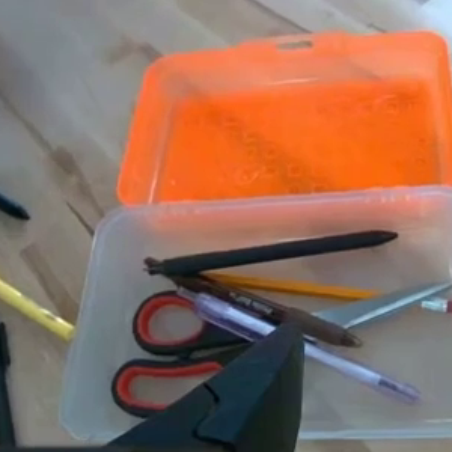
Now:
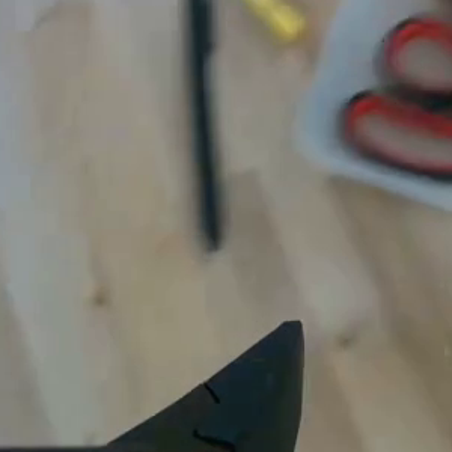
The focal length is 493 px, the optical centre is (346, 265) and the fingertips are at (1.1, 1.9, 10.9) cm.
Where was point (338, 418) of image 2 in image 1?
out of view
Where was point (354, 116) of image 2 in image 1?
[126, 385]
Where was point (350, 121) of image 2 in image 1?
[123, 390]
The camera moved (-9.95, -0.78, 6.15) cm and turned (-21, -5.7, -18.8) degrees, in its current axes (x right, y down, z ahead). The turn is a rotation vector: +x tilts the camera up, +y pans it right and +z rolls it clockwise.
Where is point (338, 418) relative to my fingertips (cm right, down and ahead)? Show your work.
Same point in image 1: out of view, so can't triangulate
Depth by eye ~ 21.6 cm
Right of the camera = (x - centre x) * depth / focal length = (338 - 346) * 21.6 / 493 = -0.4 cm
Down from the camera = (y - centre y) * depth / focal length = (418 - 265) * 21.6 / 493 = 6.7 cm
From the fingertips = (right, down, depth) - fingertips = (-0.4, 6.7, 21.6) - (1.1, 1.9, 10.9) = (-1.5, 4.8, 10.7) cm
Between the fingers? no
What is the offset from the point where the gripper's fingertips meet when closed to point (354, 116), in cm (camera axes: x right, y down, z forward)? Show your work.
Same point in image 1: (126, 385)
Lens distortion: small
Without the rotation = (126, 385) rotated by (21, 5.7, 18.8) degrees = (185, 137)
Disparity in x = 185 - 354 = -169 px
Pixels from centre = 185 - 346 = -161 px
Depth = (focal length * move right - pixels from centre * move ahead) / disparity = (493 * (-9.95) - (-161) * 6.15) / (-169) = (-4905.35 - (-990.15)) / (-169) = -3915.2 / (-169) = 23.2 cm
Right of the camera = (x - centre x) * depth / focal length = (354 - 346) * 23.2 / 493 = 0.4 cm
Down from the camera = (y - centre y) * depth / focal length = (116 - 265) * 23.2 / 493 = -7.0 cm
From the fingertips = (right, down, depth) - fingertips = (0.4, -7.0, 23.2) - (1.1, 1.9, 10.9) = (-0.7, -8.9, 12.3) cm
Between the fingers? no
